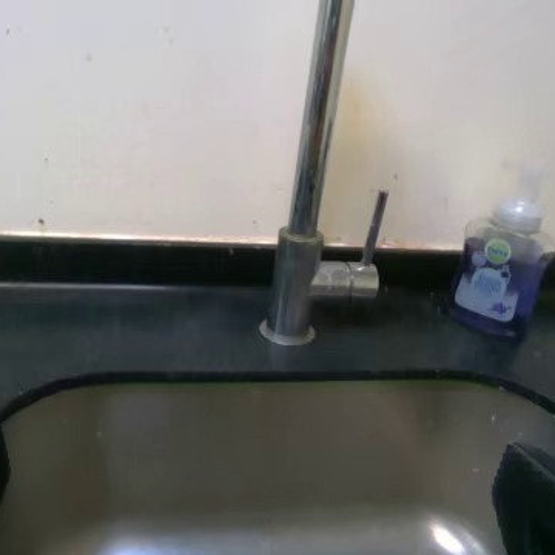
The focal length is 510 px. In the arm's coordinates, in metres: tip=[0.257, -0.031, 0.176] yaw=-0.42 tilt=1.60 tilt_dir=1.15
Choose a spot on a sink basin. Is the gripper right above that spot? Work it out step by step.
Sink basin: at (269, 449)
Going straight down, the gripper lands: below the image
Error right in the image: about 0.019 m
Error up in the image: about 0.203 m
Image right, in the arm's axes = (cos(yaw), sin(yaw)) = (cos(-0.42), sin(-0.42)) = (0.913, -0.408)
Image up, in the arm's axes = (-sin(yaw), cos(yaw)) = (0.408, 0.913)
Move = error right * image right + error up * image up = 0.019 * (0.913, -0.408) + 0.203 * (0.408, 0.913) = (0.100, 0.178) m
Goal = tip + move = (0.257, -0.031) + (0.100, 0.178) = (0.357, 0.147) m
Distance to move = sqrt(0.100^2 + 0.178^2) = 0.204 m
Lined up (within 0.02 m)? 0.204 >= 0.02, so no
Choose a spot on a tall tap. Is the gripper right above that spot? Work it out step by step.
Tall tap: at (310, 185)
Going straight down, the gripper lands: below the image
Error right in the image: about 0.041 m
Error up in the image: about 0.293 m
Image right, in the arm's axes = (cos(yaw), sin(yaw)) = (cos(-0.42), sin(-0.42)) = (0.913, -0.408)
Image up, in the arm's axes = (-sin(yaw), cos(yaw)) = (0.408, 0.913)
Move = error right * image right + error up * image up = 0.041 * (0.913, -0.408) + 0.293 * (0.408, 0.913) = (0.157, 0.251) m
Goal = tip + move = (0.257, -0.031) + (0.157, 0.251) = (0.414, 0.220) m
Distance to move = sqrt(0.157^2 + 0.251^2) = 0.296 m
Lined up (within 0.02 m)? 0.296 >= 0.02, so no
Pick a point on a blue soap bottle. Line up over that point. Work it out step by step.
Blue soap bottle: at (500, 269)
Going straight down, the gripper lands: below the image
Error right in the image: about 0.228 m
Error up in the image: about 0.349 m
Image right, in the arm's axes = (cos(yaw), sin(yaw)) = (cos(-0.42), sin(-0.42)) = (0.913, -0.408)
Image up, in the arm's axes = (-sin(yaw), cos(yaw)) = (0.408, 0.913)
Move = error right * image right + error up * image up = 0.228 * (0.913, -0.408) + 0.349 * (0.408, 0.913) = (0.351, 0.226) m
Goal = tip + move = (0.257, -0.031) + (0.351, 0.226) = (0.608, 0.195) m
Distance to move = sqrt(0.351^2 + 0.226^2) = 0.417 m
Lined up before the move (within 0.02 m)? 0.417 >= 0.02, so no
